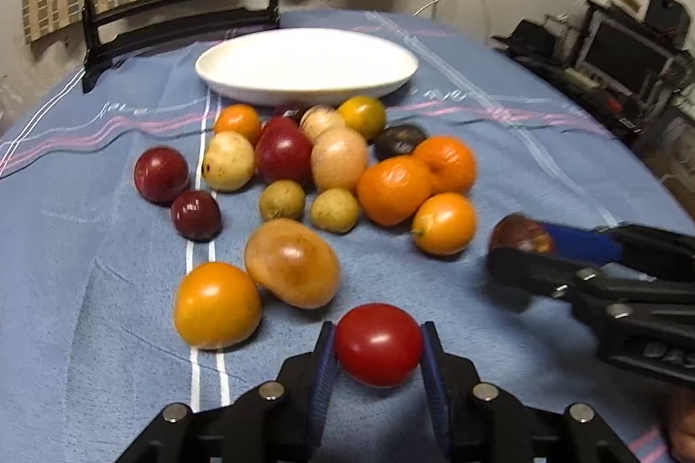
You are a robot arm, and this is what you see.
[request] What's the actual width across the yellow-brown fruit at 292,263, in m? A rough figure will do. Leave out the unit.
[reply] 0.03
[request] I want to know how far the orange tomato at 217,306 is from the small red tomato at 378,345. Give it in m. A rough figure will do. Leave out the unit.
[reply] 0.07
[request] Can you estimate how long the yellow-brown fruit at 292,263 is, in m? A rough figure will do. Leave out the unit.
[reply] 0.04
